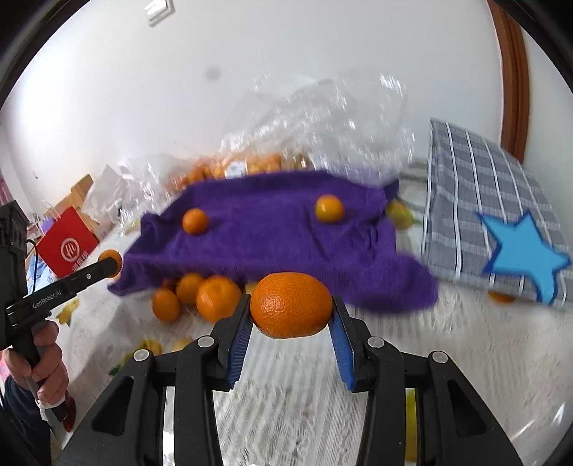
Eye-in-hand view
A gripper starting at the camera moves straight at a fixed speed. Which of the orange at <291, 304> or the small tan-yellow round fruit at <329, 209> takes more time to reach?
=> The small tan-yellow round fruit
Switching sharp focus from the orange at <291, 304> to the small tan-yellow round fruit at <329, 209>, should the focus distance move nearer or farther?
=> Farther
